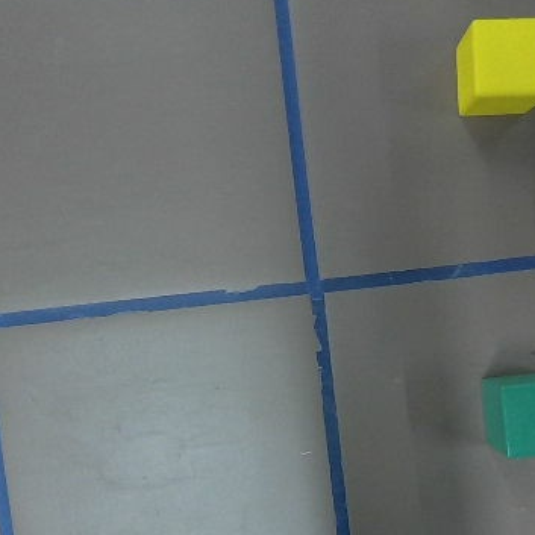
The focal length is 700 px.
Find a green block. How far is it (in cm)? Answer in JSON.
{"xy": [529, 408], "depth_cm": 46.2}
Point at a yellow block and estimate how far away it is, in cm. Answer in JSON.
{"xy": [502, 52], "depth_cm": 44.8}
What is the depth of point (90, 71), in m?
0.485
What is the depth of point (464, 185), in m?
0.501
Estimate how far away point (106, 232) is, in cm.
49.2
